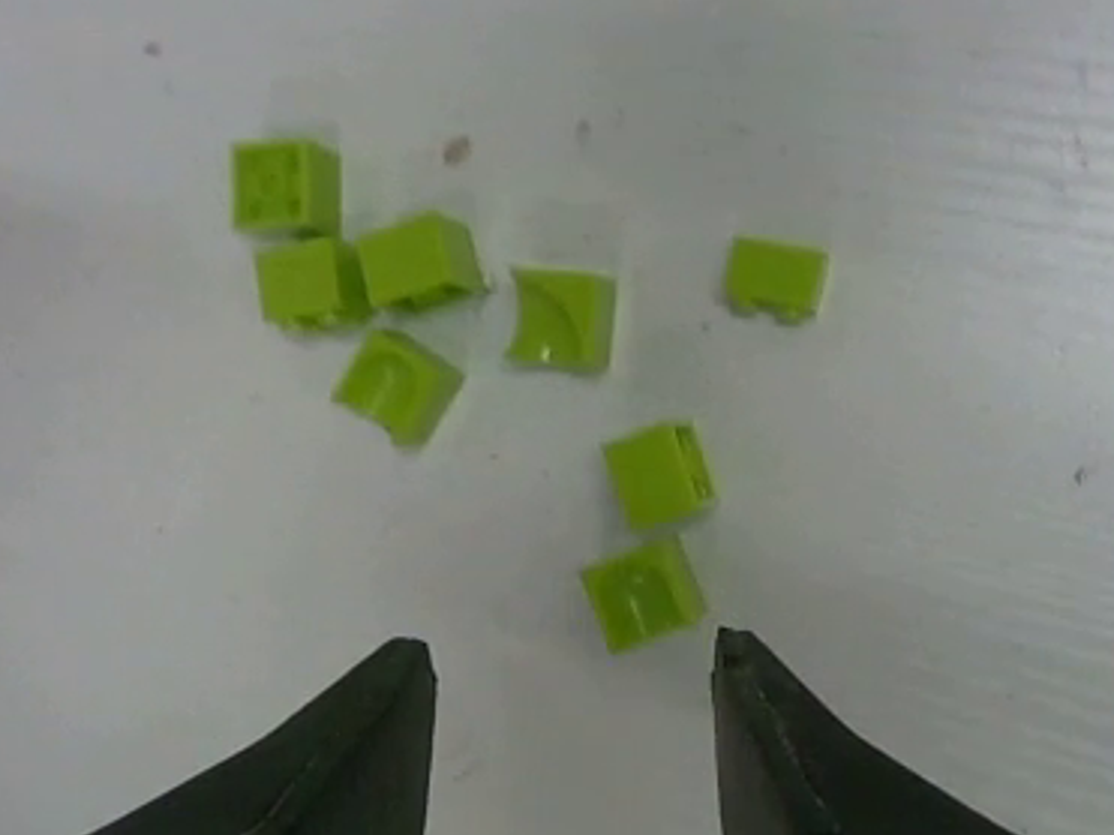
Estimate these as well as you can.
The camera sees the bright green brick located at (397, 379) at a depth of 21.5cm.
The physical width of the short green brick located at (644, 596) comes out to 1.8cm.
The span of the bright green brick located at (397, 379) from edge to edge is 1.9cm.
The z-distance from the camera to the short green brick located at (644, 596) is 20.5cm.
